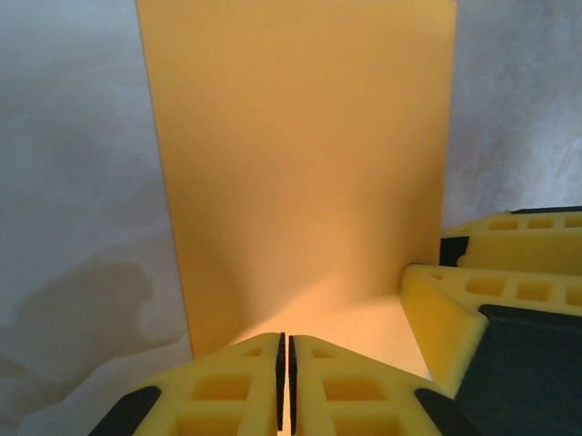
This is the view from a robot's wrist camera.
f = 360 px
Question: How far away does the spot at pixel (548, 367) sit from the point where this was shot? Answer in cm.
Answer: 8.5 centimeters.

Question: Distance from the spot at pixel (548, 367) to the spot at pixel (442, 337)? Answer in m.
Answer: The distance is about 0.026 meters.

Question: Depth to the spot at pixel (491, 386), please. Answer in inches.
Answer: Depth: 3.8 inches.

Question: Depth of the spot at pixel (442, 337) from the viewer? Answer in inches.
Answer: It's about 4.1 inches away.

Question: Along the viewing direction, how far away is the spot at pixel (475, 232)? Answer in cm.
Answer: Roughly 13.7 centimeters from the viewpoint.

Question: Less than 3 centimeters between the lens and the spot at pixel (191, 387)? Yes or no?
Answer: No.

